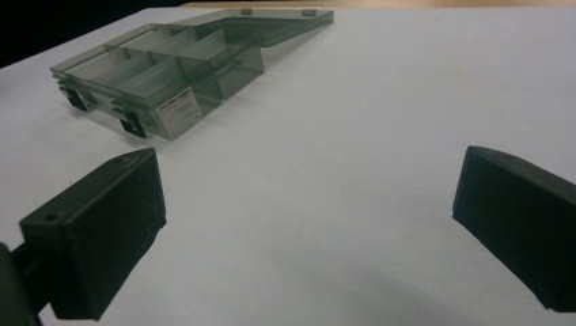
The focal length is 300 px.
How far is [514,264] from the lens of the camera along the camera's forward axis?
0.237ft

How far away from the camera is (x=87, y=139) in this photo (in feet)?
0.890

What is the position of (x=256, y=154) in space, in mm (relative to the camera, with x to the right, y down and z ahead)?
(-22, -6, 211)

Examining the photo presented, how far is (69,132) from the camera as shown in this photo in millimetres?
289

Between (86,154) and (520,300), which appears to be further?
(86,154)

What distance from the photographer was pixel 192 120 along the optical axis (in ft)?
0.820

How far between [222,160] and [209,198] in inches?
1.38

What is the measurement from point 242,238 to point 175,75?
7.37 inches

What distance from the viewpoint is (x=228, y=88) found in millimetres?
274

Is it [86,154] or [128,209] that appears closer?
[128,209]

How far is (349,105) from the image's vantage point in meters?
0.233

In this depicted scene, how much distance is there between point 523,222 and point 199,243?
0.143 metres

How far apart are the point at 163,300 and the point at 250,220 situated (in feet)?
0.189

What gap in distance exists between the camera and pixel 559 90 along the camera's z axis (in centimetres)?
19.3

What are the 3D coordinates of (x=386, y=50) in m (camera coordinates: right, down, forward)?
(0.097, -0.110, 0.289)

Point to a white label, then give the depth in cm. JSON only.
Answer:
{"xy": [177, 106], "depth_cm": 23.4}

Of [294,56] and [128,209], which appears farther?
[294,56]

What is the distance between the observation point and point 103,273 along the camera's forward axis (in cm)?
6.2
